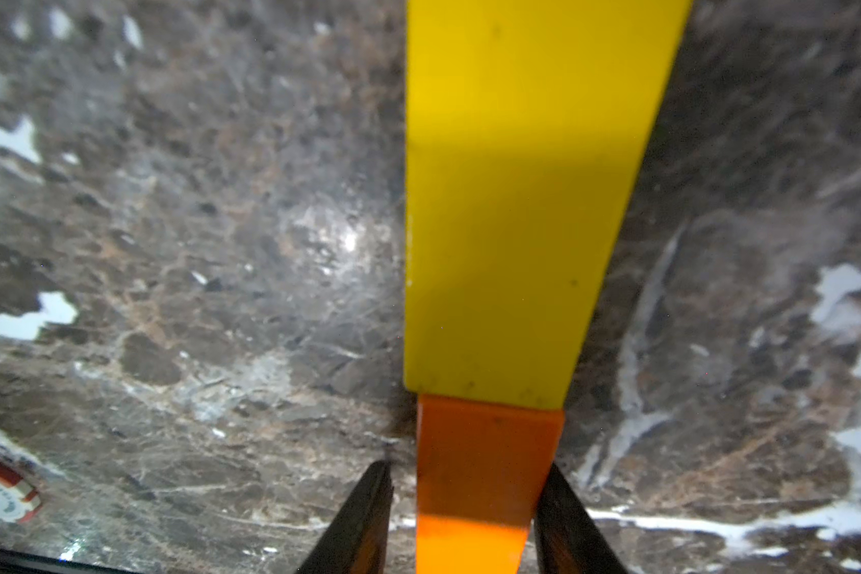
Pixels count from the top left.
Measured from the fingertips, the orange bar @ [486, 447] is 0.031 metres away.
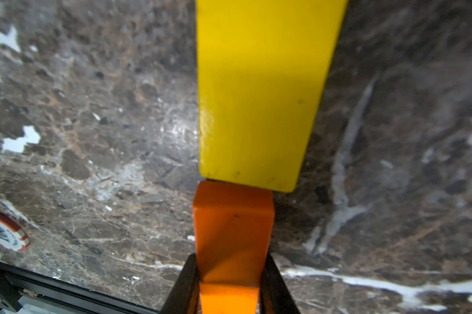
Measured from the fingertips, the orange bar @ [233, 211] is 0.044 metres away.
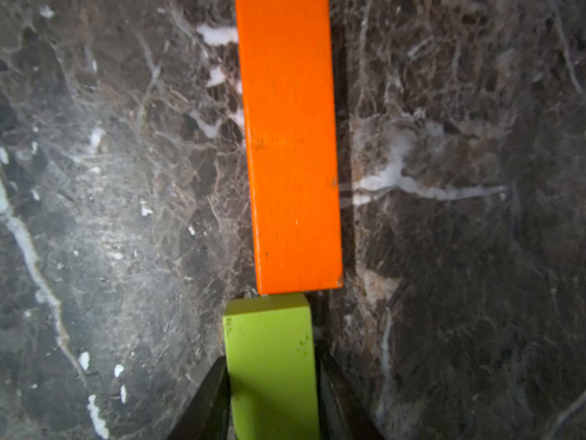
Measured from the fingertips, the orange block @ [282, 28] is 0.109 metres away.
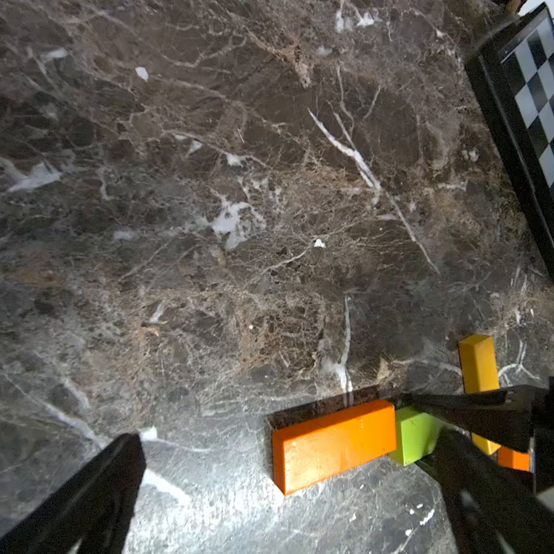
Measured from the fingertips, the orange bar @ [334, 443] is 0.111 metres away.
